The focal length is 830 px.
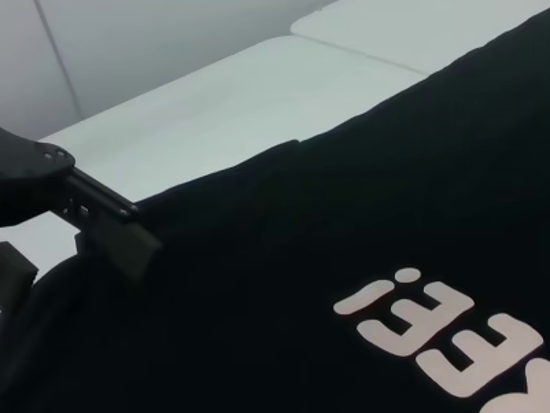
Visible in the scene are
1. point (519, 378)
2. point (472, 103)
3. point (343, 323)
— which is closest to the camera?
point (519, 378)

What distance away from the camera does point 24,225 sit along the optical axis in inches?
23.89

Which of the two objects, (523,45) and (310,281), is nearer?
(310,281)

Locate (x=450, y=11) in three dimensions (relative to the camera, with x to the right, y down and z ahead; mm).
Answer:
(160, -179, 762)

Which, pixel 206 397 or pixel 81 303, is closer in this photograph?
pixel 206 397

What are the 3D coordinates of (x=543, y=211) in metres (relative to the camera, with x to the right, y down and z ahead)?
(0.146, 0.003, 0.463)

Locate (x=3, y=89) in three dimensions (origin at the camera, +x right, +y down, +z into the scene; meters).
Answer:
(-0.251, -0.108, 0.759)

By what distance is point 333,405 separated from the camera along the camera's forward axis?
0.380 m

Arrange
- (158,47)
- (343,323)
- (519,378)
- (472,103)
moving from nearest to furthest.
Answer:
1. (519,378)
2. (343,323)
3. (472,103)
4. (158,47)

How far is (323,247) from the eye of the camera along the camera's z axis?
1.577 ft

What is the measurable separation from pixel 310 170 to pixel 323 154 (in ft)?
0.080

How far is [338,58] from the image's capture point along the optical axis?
0.737 m

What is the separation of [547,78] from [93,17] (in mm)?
417

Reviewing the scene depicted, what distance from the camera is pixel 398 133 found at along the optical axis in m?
0.576

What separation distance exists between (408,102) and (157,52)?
30.9cm

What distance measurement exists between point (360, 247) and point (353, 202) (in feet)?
0.156

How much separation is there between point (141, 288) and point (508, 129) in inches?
10.08

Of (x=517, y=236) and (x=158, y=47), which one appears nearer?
(x=517, y=236)

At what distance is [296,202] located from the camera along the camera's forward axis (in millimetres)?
525

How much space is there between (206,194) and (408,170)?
13.7 centimetres

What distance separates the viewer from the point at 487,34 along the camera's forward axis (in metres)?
0.694

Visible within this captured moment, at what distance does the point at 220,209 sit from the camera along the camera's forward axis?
0.542 m

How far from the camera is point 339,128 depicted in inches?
23.95
